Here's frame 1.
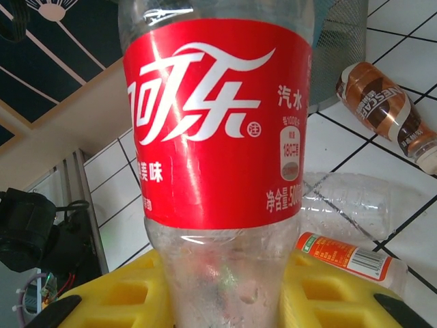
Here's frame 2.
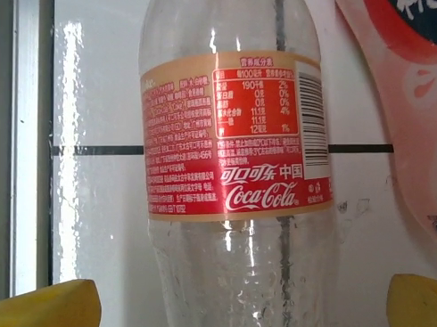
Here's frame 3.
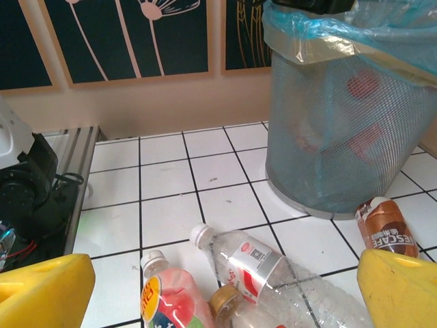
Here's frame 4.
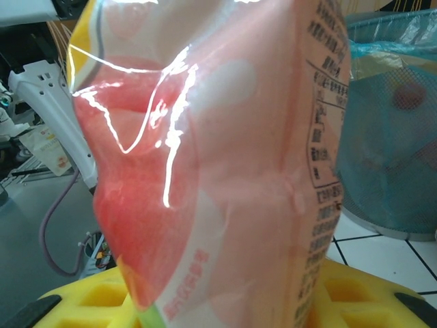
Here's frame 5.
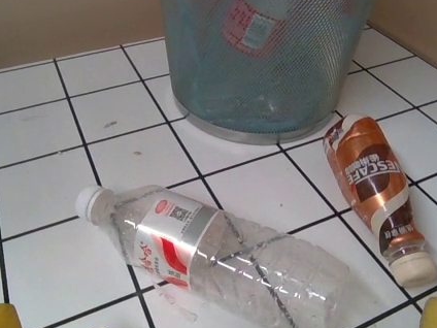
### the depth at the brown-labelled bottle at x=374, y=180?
0.36 meters

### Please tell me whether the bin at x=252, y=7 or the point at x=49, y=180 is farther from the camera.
The point at x=49, y=180

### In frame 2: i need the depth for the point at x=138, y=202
0.15 meters

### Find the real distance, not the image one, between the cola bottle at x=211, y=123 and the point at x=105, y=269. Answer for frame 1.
0.42 meters

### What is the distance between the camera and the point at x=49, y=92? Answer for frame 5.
0.53 meters

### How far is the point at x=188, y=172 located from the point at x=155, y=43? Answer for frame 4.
0.03 meters

